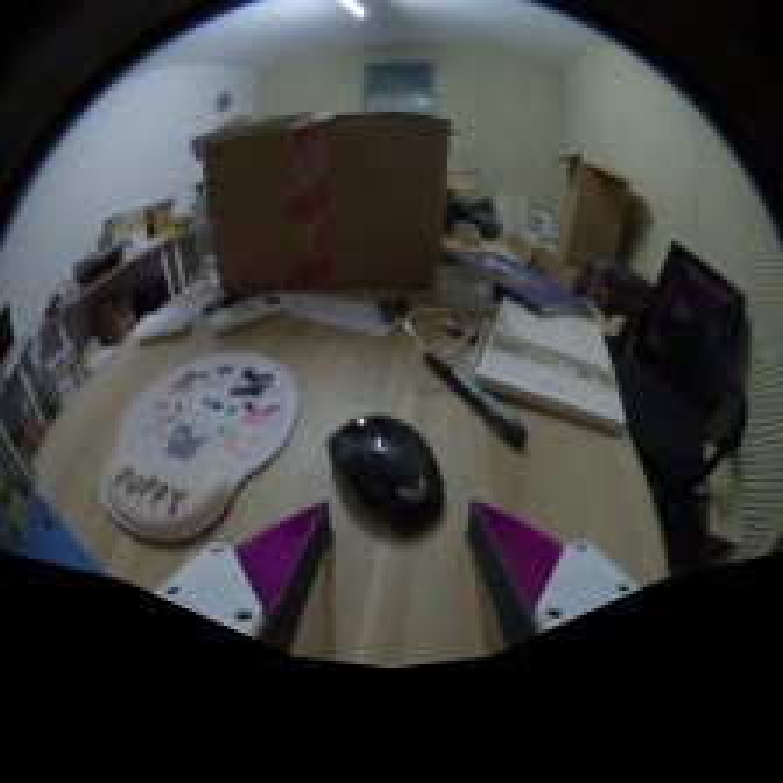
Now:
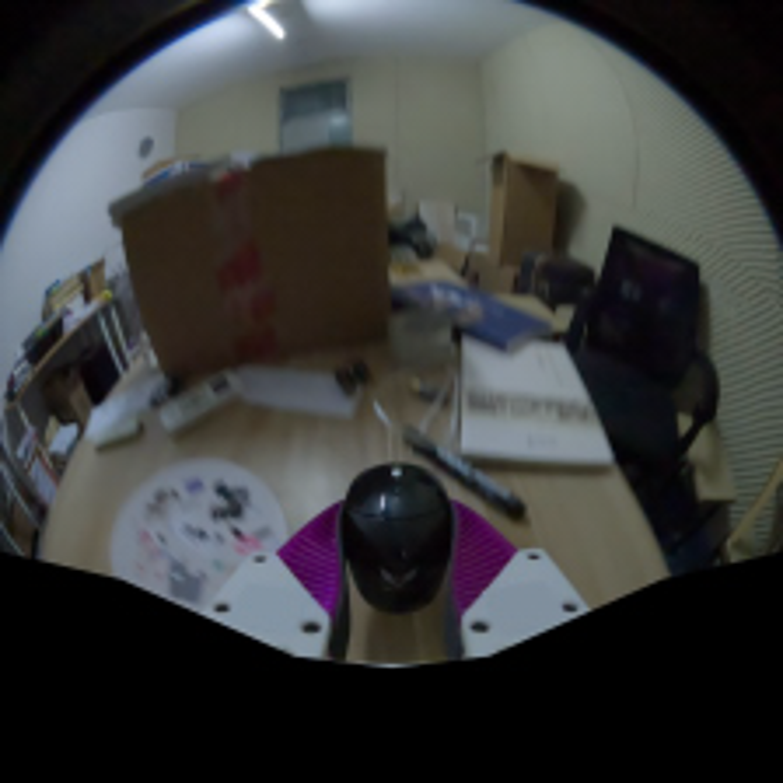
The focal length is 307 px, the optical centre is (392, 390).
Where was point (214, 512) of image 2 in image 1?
[236, 389]
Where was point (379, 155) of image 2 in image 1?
[444, 124]
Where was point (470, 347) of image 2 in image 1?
[508, 306]
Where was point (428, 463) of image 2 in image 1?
[442, 380]
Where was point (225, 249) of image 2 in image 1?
[297, 185]
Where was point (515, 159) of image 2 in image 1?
[589, 163]
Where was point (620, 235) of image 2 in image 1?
[677, 251]
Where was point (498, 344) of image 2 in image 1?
[535, 308]
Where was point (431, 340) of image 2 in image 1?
[472, 291]
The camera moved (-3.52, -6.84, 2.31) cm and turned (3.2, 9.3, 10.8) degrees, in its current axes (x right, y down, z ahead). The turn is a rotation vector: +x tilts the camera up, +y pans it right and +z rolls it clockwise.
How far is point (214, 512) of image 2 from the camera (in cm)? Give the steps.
In image 1: (236, 389)
Lens distortion: too large to triangulate
Estimated depth ≈ 24.4 cm
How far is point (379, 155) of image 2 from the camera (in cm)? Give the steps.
In image 1: (444, 124)
Lens distortion: too large to triangulate
Estimated depth ≈ 32.3 cm
